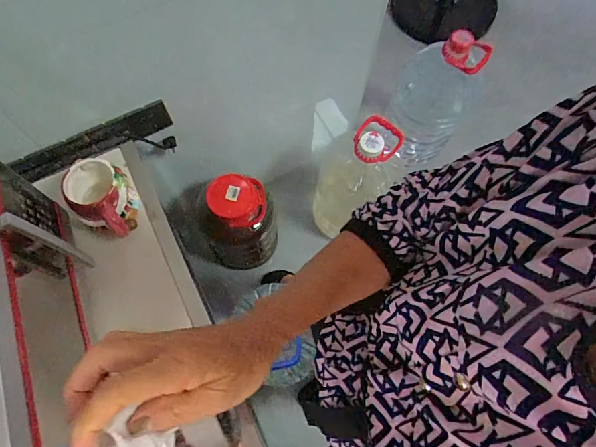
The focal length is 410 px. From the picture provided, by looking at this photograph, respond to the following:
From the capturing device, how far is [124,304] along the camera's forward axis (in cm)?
77.0

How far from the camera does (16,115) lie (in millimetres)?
696

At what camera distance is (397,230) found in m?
0.36

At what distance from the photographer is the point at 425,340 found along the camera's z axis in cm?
29.6

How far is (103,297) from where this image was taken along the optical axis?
2.453ft

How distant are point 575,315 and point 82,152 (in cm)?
86.8

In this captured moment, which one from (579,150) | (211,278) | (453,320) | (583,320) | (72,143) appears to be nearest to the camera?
(583,320)

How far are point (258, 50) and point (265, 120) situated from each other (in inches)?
14.72

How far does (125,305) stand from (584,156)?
29.83 inches

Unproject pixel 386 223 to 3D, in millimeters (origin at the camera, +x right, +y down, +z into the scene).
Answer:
(76, 0, 355)

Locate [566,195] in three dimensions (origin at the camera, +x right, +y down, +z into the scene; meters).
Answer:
(0.143, -0.015, 0.226)

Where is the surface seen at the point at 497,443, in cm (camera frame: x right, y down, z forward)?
(10.9, 12.1, 22.9)

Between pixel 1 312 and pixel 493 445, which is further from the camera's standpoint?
pixel 1 312

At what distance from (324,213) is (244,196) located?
283 mm

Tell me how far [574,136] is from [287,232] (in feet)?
3.67

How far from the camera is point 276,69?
1.09 meters

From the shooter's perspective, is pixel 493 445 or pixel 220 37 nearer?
pixel 493 445

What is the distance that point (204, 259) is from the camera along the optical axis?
4.114 feet

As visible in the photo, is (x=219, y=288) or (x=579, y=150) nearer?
(x=579, y=150)

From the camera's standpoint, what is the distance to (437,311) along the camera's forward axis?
286mm

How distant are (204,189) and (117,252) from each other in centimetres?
47.8

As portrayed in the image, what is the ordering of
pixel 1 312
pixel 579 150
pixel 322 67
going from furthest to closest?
pixel 322 67, pixel 1 312, pixel 579 150

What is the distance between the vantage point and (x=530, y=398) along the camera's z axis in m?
0.21
